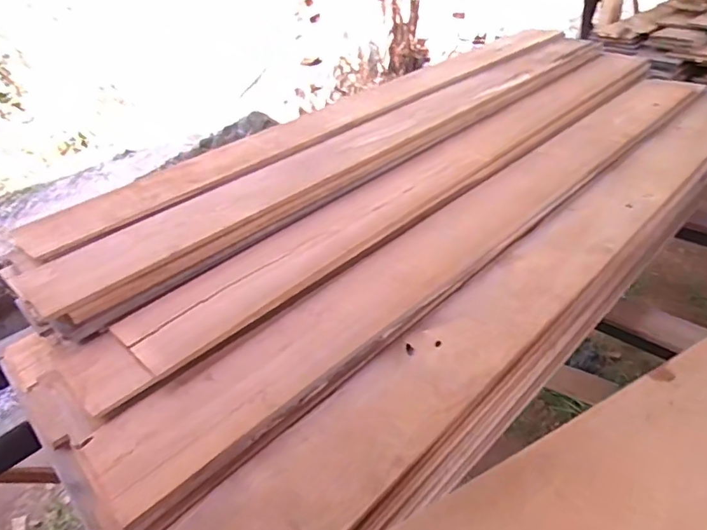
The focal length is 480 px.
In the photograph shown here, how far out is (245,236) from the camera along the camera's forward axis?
1.128 metres

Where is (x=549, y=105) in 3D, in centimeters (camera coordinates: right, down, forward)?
(69.5, -56.6, 169.1)

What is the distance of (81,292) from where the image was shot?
1031 mm

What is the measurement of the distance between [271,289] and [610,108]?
53.90 inches

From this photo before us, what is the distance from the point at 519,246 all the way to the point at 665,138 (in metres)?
0.882

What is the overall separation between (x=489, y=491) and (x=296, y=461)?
0.967ft

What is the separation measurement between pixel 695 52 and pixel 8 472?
117.82 inches

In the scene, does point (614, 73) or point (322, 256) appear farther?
point (614, 73)

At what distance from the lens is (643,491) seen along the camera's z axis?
0.565 metres

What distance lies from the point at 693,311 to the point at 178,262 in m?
2.457

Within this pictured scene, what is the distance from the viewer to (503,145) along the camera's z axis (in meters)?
1.467

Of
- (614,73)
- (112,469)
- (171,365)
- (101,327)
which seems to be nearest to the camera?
(112,469)

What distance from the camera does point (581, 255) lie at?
1.078m

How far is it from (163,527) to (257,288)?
46.5cm

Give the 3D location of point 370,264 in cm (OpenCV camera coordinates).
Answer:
(3.8, -0.1, 108.6)

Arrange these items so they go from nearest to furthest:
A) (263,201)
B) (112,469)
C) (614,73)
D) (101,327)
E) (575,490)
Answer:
(575,490), (112,469), (101,327), (263,201), (614,73)

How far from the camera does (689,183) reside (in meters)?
1.345

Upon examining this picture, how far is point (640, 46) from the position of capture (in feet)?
7.550

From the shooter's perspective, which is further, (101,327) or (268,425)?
(101,327)

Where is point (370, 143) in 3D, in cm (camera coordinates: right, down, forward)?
(5.1, -36.1, 143.3)

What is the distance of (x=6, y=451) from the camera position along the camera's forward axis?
1.185 metres

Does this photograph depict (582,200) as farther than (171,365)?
Yes

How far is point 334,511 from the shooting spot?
0.659m
